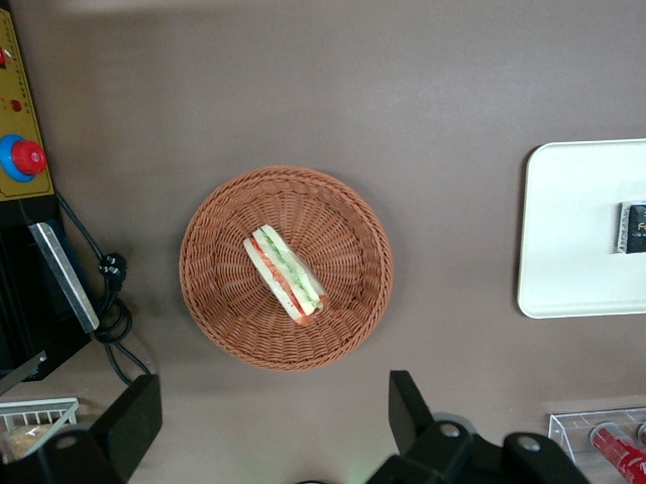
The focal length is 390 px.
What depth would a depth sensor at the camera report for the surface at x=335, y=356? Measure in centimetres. Close to 56.7 centimetres.
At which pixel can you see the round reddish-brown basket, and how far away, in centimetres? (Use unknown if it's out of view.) x=223, y=303, 58.4 centimetres
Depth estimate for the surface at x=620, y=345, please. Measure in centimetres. About 62.8 centimetres.
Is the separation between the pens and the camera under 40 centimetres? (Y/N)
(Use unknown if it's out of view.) unknown
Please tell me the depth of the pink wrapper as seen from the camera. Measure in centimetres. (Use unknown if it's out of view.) unknown
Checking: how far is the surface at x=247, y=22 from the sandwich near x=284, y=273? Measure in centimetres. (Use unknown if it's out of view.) About 33.3 centimetres apart.
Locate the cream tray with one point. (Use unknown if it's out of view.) x=575, y=231
